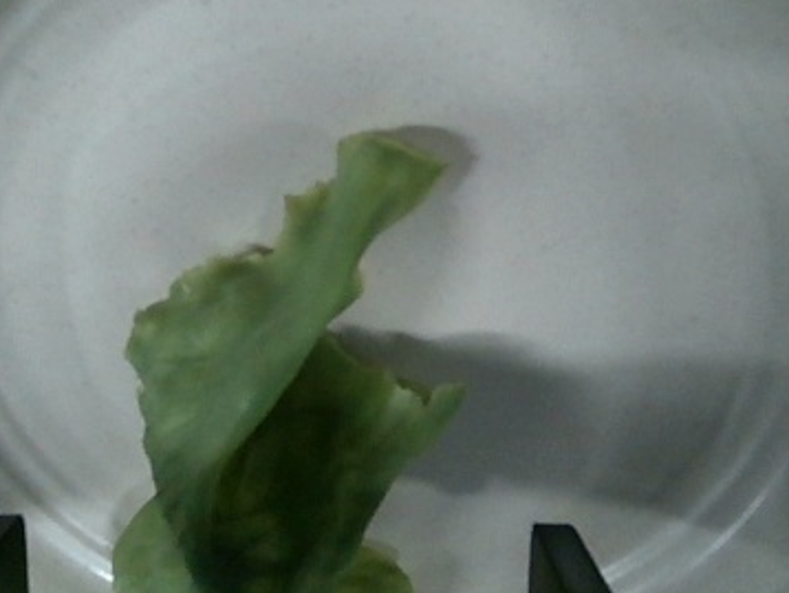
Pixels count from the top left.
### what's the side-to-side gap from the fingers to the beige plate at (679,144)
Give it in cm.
6.6 cm to the right.

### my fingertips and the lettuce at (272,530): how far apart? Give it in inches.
About 0.9 in from the lettuce at (272,530).

